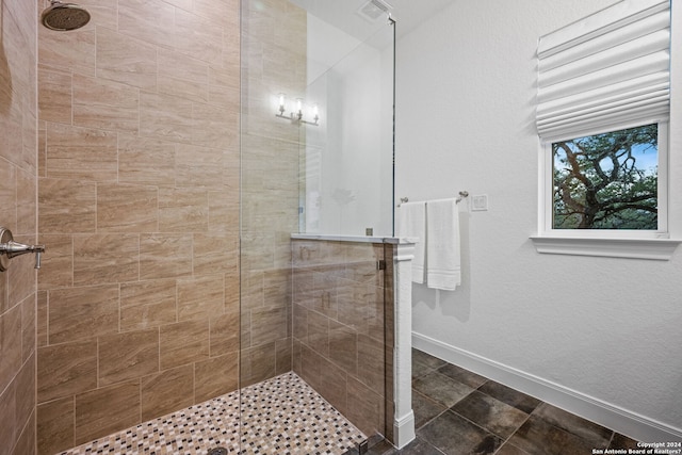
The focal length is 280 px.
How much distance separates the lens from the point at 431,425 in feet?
4.77

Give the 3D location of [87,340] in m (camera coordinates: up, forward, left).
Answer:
(-0.54, 1.35, 1.21)

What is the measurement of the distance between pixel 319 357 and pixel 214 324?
26.4 inches

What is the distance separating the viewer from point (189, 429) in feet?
4.75

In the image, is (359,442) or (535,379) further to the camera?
(535,379)

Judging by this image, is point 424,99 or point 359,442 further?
point 424,99

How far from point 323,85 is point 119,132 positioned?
1.07 meters

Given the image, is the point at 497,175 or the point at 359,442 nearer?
the point at 359,442

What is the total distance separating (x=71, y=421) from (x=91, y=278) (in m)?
0.67

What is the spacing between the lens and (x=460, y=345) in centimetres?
210

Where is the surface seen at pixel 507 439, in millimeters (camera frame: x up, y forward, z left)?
(-1013, 1349, -797)

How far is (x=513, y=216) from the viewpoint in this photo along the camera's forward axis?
1.83m

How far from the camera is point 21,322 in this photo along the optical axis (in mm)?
1071

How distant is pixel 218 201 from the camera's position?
1.70m

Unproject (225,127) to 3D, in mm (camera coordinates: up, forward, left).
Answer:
(611, 1721, 705)

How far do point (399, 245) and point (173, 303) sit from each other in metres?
1.27

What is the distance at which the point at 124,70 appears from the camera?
55.7 inches

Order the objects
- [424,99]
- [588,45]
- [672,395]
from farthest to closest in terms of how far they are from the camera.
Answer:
[424,99], [588,45], [672,395]

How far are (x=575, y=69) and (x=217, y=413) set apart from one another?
276 centimetres

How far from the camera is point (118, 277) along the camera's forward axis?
1420 millimetres

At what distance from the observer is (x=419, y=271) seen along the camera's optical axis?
7.39ft

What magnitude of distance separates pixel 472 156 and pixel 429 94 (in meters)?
0.68

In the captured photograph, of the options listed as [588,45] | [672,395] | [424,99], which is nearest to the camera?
[672,395]
